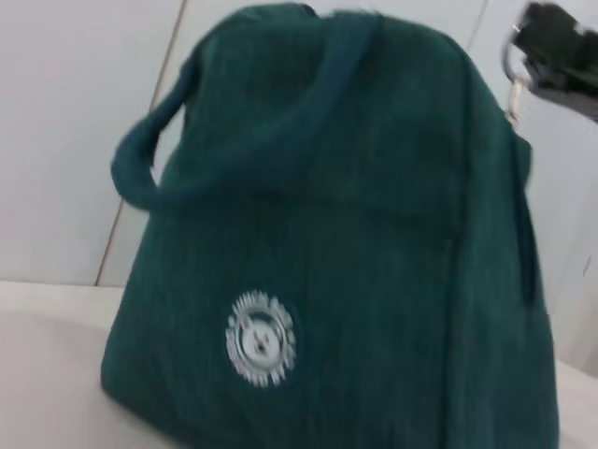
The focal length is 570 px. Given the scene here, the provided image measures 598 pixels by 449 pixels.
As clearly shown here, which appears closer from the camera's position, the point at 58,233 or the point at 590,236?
the point at 58,233

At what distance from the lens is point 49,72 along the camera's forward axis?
380 mm

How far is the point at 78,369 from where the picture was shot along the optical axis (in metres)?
0.332

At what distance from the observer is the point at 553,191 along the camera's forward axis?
38.59 inches

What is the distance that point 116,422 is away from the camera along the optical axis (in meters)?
0.294

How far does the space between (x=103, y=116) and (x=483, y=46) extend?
0.484 m

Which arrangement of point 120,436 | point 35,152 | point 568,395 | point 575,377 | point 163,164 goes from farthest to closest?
1. point 575,377
2. point 568,395
3. point 163,164
4. point 35,152
5. point 120,436

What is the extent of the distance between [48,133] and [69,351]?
15.0cm

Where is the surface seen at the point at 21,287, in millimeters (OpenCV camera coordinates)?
(-195, 44, 413)

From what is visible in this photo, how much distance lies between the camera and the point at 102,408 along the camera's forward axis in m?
0.302

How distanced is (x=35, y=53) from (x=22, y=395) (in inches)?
8.45

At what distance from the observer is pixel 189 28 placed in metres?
0.433

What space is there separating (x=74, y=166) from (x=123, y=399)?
0.189 metres

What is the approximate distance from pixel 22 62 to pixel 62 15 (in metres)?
0.040

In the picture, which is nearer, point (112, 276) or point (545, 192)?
point (112, 276)

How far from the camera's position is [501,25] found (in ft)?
2.315

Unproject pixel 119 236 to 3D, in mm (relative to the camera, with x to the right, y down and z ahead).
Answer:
(-139, 7, 459)

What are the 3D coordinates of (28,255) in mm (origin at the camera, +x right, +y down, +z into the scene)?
(-191, 21, 416)

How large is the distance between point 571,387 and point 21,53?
0.668 m

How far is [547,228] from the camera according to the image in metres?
1.016

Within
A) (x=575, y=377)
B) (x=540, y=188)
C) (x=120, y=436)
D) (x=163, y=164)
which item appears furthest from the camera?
(x=540, y=188)

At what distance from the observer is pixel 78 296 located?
433mm

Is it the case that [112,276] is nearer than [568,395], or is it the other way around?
[112,276]
